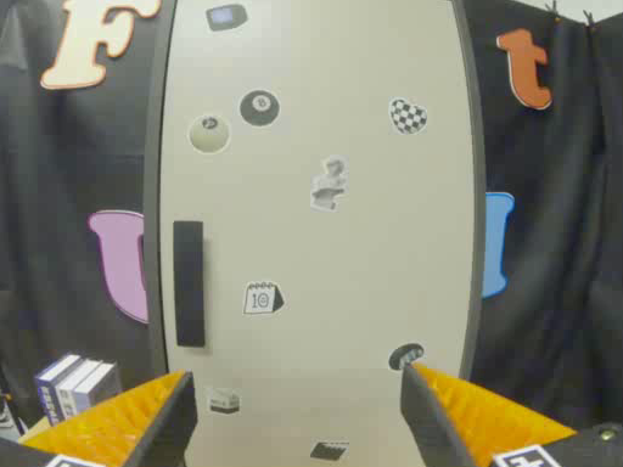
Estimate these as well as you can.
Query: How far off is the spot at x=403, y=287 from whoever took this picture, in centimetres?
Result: 43.6 centimetres
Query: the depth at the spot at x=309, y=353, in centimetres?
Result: 43.1 centimetres
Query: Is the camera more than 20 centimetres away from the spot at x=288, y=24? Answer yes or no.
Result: yes
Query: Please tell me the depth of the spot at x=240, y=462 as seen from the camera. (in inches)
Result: 17.4 inches
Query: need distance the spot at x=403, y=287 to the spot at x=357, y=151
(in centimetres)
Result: 18.0 centimetres
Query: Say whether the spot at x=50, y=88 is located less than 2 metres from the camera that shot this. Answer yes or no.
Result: yes
